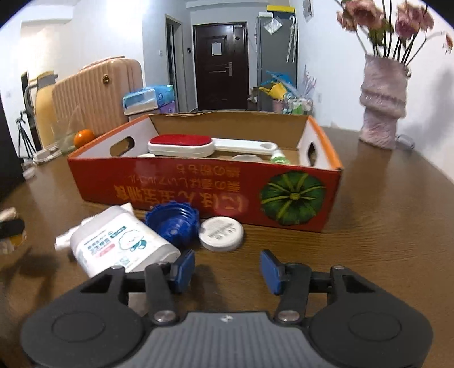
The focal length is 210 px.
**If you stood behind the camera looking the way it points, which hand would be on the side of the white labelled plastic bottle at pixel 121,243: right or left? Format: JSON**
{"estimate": "left"}

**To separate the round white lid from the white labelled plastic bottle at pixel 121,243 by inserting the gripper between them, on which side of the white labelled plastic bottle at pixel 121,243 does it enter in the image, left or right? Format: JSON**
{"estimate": "right"}

